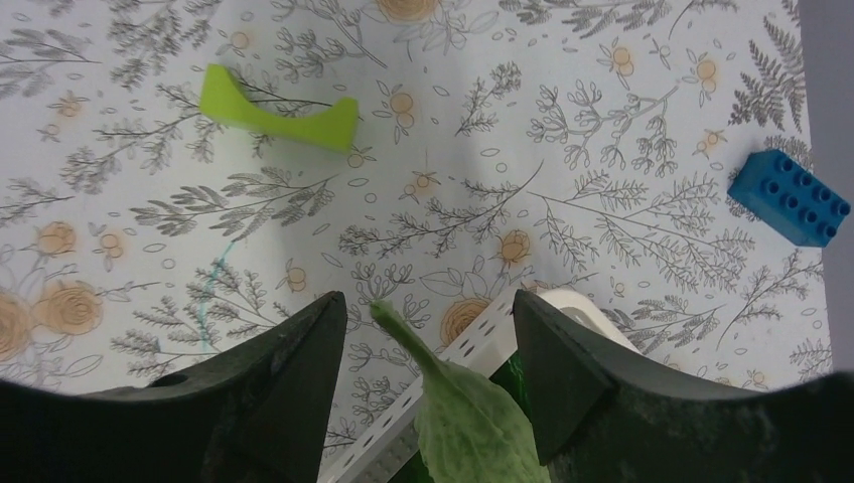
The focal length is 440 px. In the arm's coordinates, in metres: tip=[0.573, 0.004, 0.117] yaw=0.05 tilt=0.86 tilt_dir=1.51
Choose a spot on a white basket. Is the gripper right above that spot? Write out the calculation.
White basket: at (481, 349)
Going straight down, the gripper lands at: (407, 273)
Gap right in the picture ≈ 0.026 m
Gap up in the picture ≈ -0.025 m
Picture right, in the arm's axes = (cos(yaw), sin(yaw)) = (cos(0.05), sin(0.05)) = (0.999, 0.050)
Picture up, in the arm's axes = (-sin(yaw), cos(yaw)) = (-0.050, 0.999)
Move = gap right × picture right + gap up × picture up = 0.026 × (0.999, 0.050) + (-0.025) × (-0.050, 0.999) = (0.027, -0.024) m
Goal = tip + move = (0.573, 0.004) + (0.027, -0.024) = (0.600, -0.020) m
Length of the move = √(0.027² + (-0.024)²) = 0.036 m
Lined up (within 0.02 m)? 0.036 ≥ 0.02, so no
